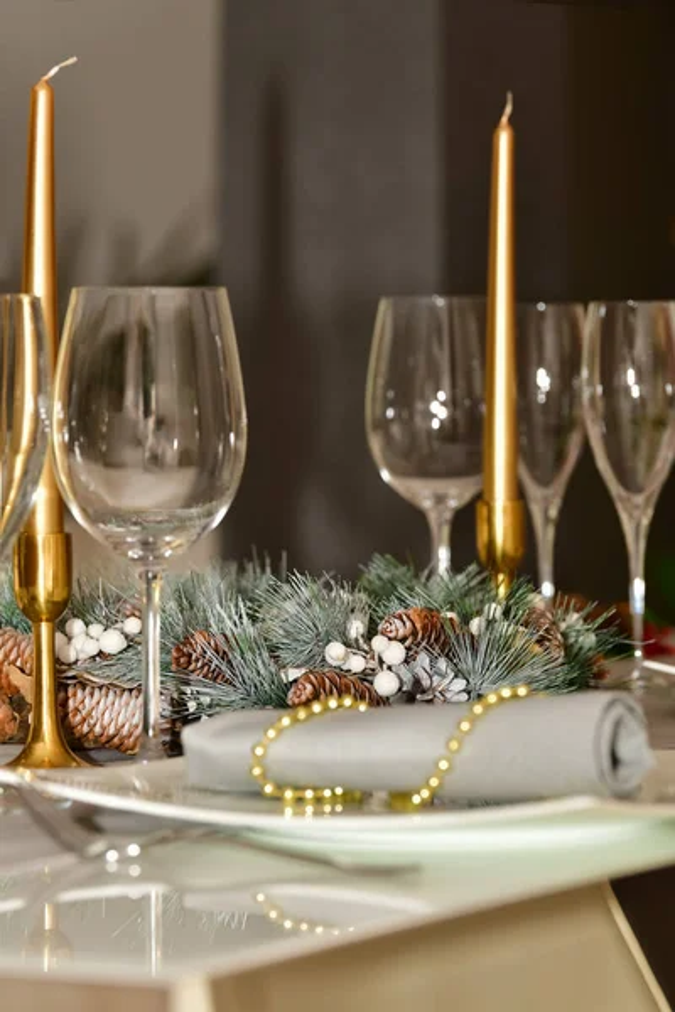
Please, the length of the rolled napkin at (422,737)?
18.5 centimetres.

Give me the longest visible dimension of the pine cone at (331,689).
4.5 centimetres.

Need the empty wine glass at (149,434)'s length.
21.2 centimetres.

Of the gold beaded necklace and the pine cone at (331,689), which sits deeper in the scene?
The pine cone.

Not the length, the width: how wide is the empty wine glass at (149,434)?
8.5 centimetres.

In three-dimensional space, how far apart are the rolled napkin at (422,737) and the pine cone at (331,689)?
21.0 centimetres.

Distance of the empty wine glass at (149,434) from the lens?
123.5 centimetres.

